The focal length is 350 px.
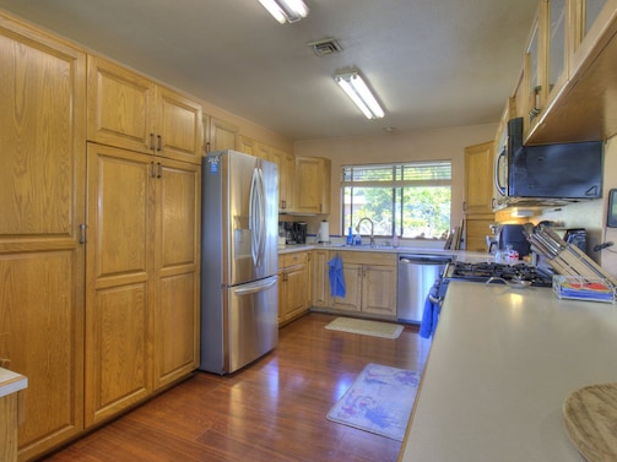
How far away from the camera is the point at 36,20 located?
214cm

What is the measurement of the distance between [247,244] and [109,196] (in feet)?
3.57

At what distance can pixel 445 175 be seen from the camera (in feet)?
15.4

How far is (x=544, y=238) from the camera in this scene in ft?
6.04

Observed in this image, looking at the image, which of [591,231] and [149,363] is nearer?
[591,231]

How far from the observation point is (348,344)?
341 cm

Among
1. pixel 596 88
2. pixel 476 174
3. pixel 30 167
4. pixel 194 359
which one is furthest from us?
pixel 476 174

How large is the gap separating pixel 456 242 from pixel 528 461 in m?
4.22

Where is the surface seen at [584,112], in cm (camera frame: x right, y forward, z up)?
(95, 128, 41)

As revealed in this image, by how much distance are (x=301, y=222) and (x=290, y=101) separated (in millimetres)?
2015

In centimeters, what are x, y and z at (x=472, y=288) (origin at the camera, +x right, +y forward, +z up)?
(80, 177, -28)

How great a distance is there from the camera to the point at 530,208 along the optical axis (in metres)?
2.75

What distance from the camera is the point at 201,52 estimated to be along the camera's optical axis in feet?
8.52

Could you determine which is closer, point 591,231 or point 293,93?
point 591,231

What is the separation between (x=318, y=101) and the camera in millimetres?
3635

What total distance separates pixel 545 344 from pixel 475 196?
347 centimetres

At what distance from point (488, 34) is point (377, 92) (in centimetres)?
115

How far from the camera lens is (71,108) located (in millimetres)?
1740

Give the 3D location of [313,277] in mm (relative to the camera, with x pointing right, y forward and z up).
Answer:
(53, 4564, -603)

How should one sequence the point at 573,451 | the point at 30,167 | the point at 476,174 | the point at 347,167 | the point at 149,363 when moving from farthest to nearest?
the point at 347,167 → the point at 476,174 → the point at 149,363 → the point at 30,167 → the point at 573,451

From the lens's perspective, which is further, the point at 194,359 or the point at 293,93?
the point at 293,93

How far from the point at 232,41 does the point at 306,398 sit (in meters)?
2.47

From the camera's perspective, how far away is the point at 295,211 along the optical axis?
4712 mm
